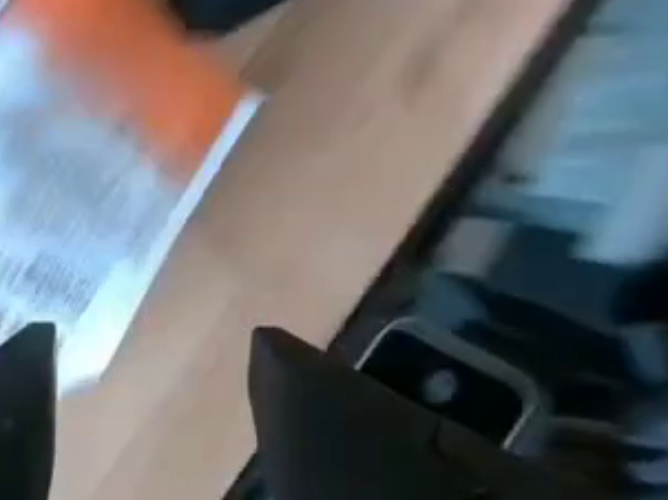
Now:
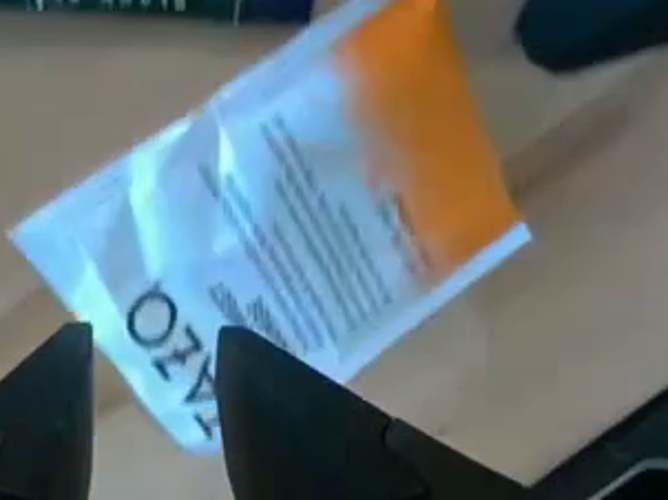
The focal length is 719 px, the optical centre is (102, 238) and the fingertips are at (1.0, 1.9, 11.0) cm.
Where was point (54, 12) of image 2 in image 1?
out of view
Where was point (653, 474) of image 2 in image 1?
[399, 335]
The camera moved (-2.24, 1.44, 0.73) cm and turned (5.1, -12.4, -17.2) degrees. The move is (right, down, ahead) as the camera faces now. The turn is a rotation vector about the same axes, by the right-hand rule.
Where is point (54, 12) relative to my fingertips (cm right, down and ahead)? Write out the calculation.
Match in image 1: out of view, so can't triangulate
Depth ≈ 9.7 cm
Right of the camera = (x - centre x) · depth / focal length = (54 - 102) · 9.7 / 719 = -0.6 cm
Down from the camera = (y - centre y) · depth / focal length = (12 - 238) · 9.7 / 719 = -3.0 cm
From the fingertips = (right, down, depth) - fingertips = (-0.6, -3.0, 9.7) - (1.0, 1.9, 11.0) = (-1.6, -4.9, -1.3) cm
Between the fingers? no
